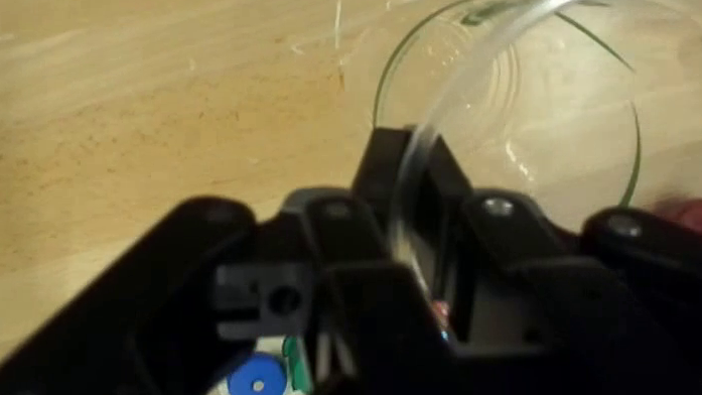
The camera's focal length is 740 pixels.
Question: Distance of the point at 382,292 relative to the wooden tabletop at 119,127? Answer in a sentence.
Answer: My estimate is 13.9 inches.

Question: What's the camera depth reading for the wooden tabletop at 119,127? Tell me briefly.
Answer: Approximately 16.5 inches.

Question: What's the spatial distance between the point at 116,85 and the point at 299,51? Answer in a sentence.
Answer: They're about 4.3 inches apart.

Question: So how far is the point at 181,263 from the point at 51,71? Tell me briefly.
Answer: roughly 13.3 inches

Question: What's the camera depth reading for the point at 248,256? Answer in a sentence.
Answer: Its depth is about 4.6 inches.

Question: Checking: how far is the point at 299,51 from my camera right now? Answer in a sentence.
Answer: I'd estimate 16.9 inches.

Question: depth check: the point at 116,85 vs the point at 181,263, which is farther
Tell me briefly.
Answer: The point at 116,85, by depth.

